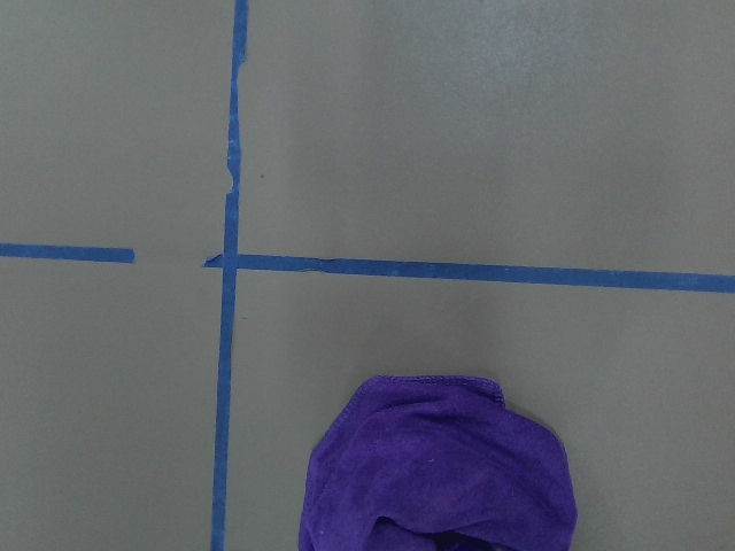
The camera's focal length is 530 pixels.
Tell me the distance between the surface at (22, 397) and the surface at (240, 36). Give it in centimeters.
30.4cm or so.
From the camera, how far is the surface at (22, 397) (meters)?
About 0.390m.
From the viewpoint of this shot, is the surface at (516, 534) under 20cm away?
no
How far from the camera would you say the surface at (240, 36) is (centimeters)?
Roughly 35.1cm.
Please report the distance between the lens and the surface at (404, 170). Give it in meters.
0.332m from the camera.
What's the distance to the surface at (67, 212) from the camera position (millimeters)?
379mm.
